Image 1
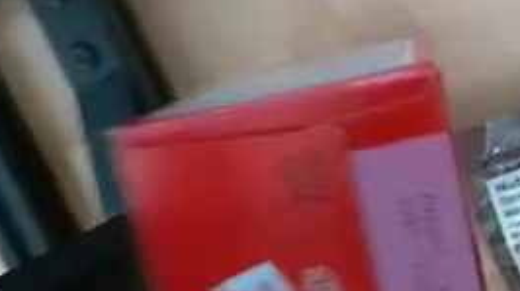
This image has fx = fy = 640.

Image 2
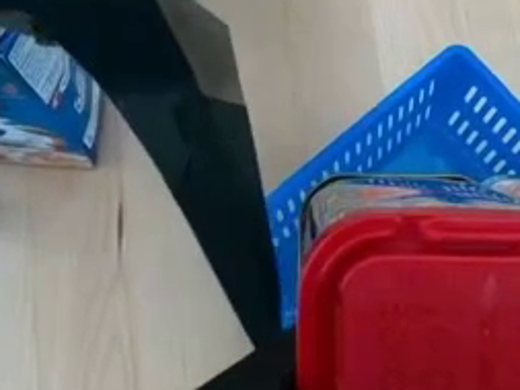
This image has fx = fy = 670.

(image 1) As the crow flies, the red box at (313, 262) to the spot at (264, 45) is 12.8 centimetres.
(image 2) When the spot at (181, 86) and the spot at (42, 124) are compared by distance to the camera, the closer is the spot at (181, 86).
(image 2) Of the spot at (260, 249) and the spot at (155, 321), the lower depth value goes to the spot at (260, 249).
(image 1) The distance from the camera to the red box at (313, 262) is 7.9 centimetres.
